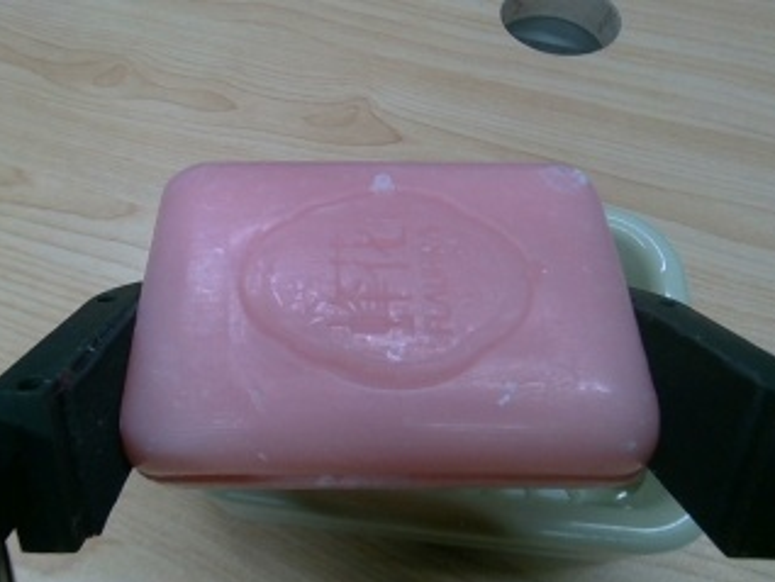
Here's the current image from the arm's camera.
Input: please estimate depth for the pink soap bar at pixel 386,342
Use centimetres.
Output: ~7.2 cm
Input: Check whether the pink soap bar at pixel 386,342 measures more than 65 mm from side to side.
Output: No
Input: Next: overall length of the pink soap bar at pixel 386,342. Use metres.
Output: ~0.071 m
